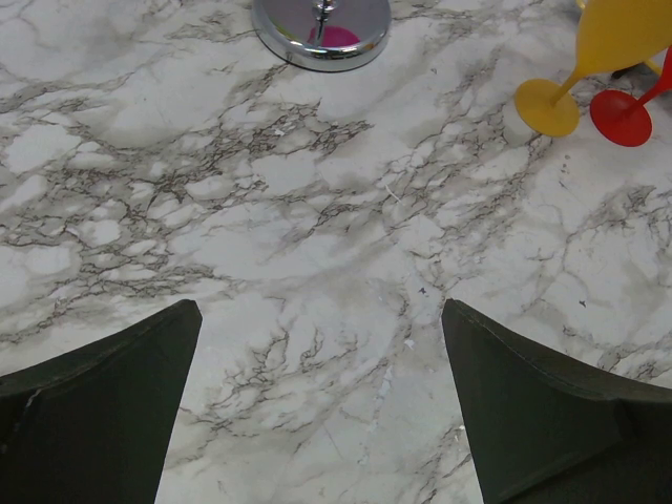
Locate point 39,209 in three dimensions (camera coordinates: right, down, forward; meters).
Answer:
(-0.242, -0.038, 0.328)

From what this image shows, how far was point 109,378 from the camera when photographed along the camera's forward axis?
3.57 inches

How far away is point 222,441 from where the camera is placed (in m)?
0.29

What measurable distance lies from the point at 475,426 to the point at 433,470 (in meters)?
0.23

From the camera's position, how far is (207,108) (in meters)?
0.38

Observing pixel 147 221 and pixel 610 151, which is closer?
pixel 147 221

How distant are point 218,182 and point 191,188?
0.93 inches

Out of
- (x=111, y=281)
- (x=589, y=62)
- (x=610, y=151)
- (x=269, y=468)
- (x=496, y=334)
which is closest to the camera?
(x=496, y=334)

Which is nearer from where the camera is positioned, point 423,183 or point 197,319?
point 197,319

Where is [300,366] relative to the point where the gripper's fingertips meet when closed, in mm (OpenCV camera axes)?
(-23, 67, 171)

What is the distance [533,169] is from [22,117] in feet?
1.56

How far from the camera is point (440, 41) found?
0.45 meters

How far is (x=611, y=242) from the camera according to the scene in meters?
0.40

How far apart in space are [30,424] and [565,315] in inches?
15.56

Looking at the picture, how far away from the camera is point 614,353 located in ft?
1.19

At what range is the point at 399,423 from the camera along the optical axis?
0.32m

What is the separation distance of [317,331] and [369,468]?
109mm

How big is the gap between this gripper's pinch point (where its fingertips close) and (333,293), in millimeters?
194

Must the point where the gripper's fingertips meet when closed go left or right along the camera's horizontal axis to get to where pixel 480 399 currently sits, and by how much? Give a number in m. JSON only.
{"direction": "right", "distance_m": 0.045}

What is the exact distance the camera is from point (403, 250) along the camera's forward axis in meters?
0.36

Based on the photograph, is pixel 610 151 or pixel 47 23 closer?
pixel 47 23

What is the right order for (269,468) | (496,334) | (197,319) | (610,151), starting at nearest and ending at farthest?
(496,334), (197,319), (269,468), (610,151)

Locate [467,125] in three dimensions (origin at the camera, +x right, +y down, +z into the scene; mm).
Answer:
(132, -135, 421)

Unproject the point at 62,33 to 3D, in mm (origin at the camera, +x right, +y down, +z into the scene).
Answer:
(-261, -212, 384)

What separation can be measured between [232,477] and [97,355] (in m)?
0.24

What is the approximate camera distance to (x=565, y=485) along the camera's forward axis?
0.237 ft

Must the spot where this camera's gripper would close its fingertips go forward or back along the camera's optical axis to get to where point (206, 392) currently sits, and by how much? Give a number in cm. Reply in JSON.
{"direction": "forward", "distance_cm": 15.5}
